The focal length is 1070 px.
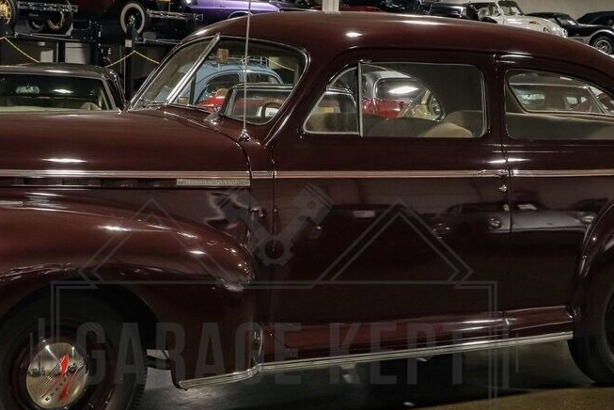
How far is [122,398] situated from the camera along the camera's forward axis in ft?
14.1

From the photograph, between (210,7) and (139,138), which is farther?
(210,7)

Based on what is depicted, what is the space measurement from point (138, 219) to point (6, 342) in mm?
703

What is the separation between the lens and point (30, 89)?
27.2 ft

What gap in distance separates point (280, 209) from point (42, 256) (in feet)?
3.59

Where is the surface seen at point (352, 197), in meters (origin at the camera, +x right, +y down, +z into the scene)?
(0.20, -0.03, 4.73)

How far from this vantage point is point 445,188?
4.96 meters

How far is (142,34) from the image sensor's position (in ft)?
58.4

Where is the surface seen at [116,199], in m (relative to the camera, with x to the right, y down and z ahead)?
(-0.77, -0.02, 4.32)

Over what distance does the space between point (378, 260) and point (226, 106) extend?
3.21ft

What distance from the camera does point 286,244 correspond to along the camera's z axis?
182 inches

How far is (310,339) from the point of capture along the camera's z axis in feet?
15.4

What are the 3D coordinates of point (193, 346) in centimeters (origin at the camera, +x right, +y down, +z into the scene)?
(-46, 57, 427)

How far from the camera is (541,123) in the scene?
5299mm

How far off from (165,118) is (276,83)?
534 mm

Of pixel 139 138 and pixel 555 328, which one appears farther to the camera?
pixel 555 328

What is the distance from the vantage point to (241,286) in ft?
14.3

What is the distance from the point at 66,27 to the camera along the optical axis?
57.9ft

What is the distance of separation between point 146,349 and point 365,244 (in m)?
1.09

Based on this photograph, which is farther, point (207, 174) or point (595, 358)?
point (595, 358)

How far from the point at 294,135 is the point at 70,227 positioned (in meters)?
1.09

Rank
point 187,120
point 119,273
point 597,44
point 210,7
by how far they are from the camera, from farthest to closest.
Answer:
point 597,44
point 210,7
point 187,120
point 119,273

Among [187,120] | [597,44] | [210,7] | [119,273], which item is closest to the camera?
[119,273]
